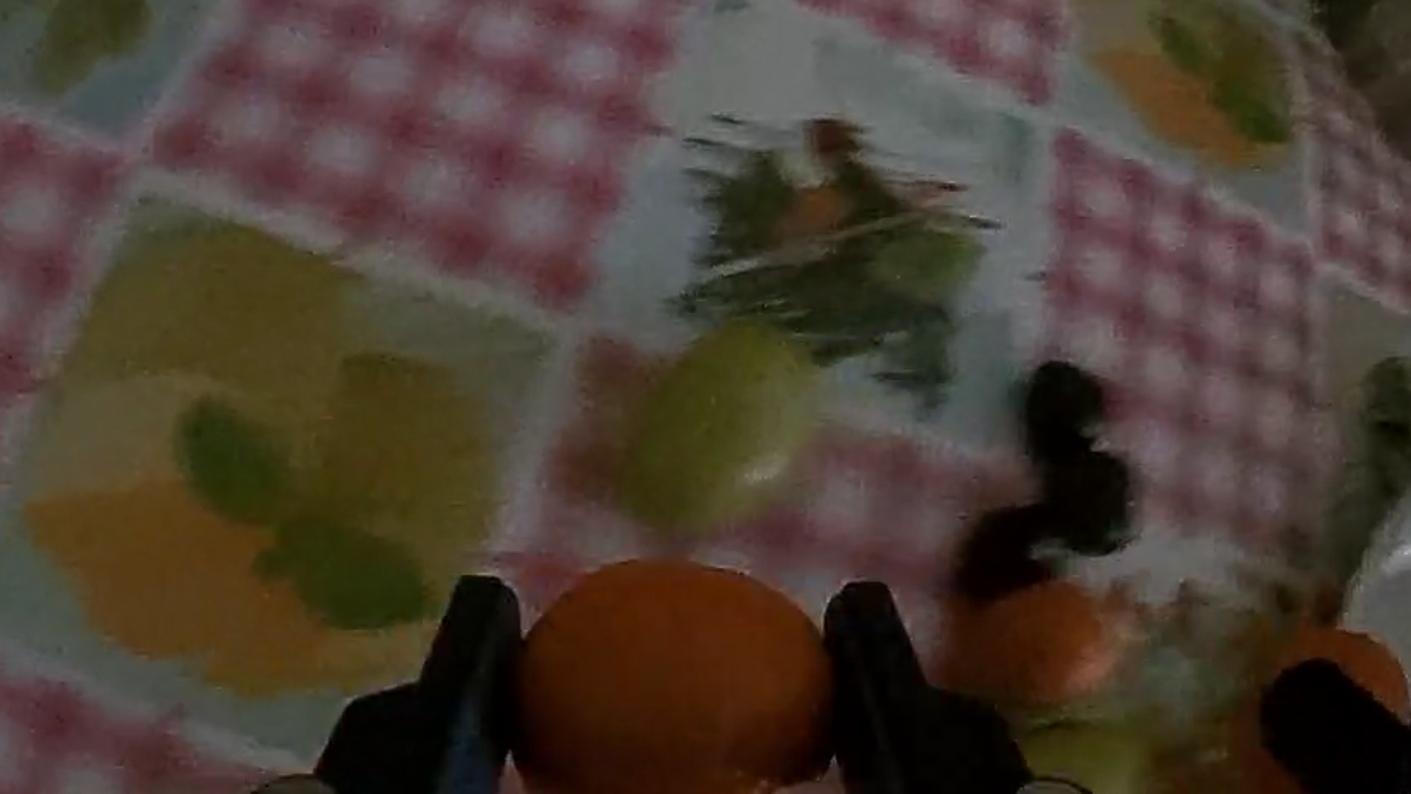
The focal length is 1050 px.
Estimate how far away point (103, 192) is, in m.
0.241
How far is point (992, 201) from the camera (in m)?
0.307
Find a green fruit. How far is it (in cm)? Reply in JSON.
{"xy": [731, 409], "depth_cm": 22.5}
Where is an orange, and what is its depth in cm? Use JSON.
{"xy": [674, 688], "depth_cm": 10.0}
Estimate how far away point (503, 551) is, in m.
0.236
